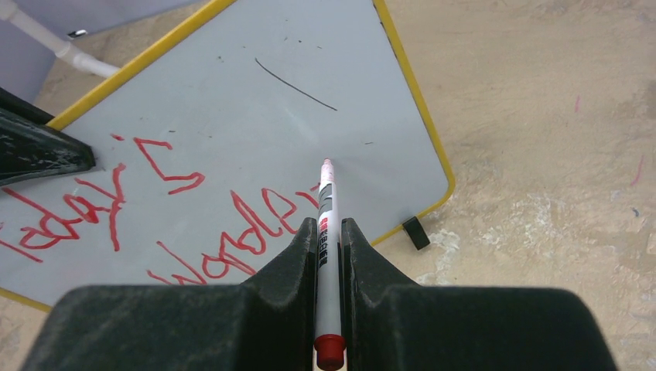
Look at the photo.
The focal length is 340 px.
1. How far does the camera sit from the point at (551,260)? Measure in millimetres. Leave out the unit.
254
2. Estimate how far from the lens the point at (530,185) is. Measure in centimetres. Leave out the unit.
27.9
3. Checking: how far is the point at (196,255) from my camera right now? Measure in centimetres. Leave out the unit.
24.1
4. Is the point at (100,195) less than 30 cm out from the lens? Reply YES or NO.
YES
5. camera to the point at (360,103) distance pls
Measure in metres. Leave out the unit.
0.205
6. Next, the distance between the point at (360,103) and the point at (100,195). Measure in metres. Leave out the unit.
0.163
